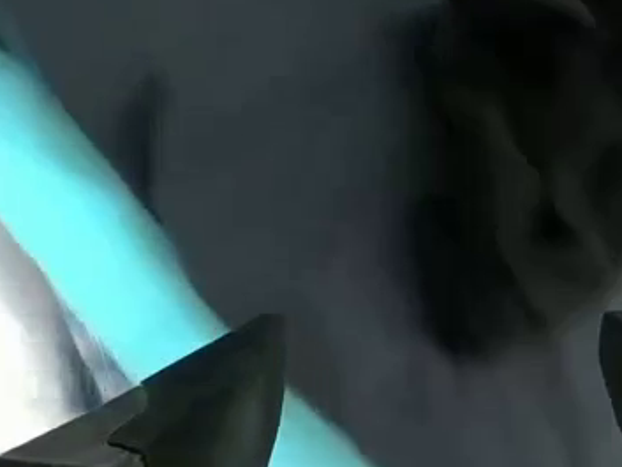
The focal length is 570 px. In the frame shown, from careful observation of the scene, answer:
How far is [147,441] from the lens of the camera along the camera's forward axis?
6.4 cm

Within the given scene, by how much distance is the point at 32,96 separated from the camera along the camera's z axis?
0.213 meters

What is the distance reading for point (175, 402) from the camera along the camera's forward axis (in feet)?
0.239

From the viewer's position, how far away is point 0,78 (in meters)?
0.210

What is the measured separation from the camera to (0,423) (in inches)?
8.07

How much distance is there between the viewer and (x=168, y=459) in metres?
0.065

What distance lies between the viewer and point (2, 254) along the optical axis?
0.704 ft

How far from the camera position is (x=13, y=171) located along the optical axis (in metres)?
0.205

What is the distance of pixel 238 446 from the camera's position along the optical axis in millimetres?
83
